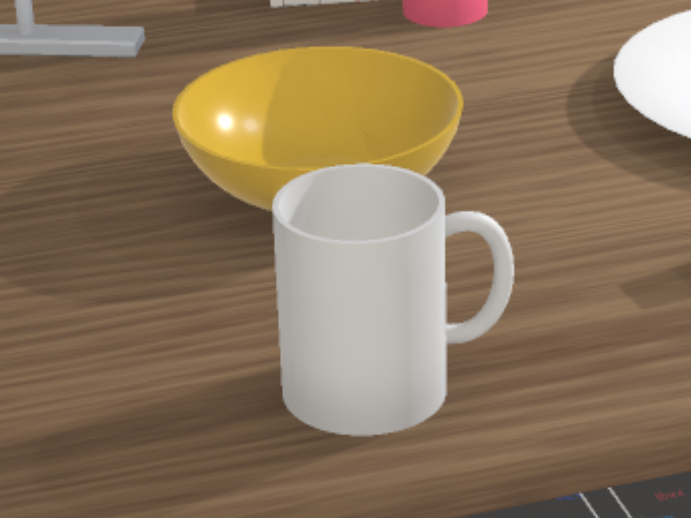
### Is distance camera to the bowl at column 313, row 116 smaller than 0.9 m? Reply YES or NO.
NO

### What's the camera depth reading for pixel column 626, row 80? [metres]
1.37

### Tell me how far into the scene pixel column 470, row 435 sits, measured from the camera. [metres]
1.05

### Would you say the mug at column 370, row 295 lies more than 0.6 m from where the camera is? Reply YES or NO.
YES

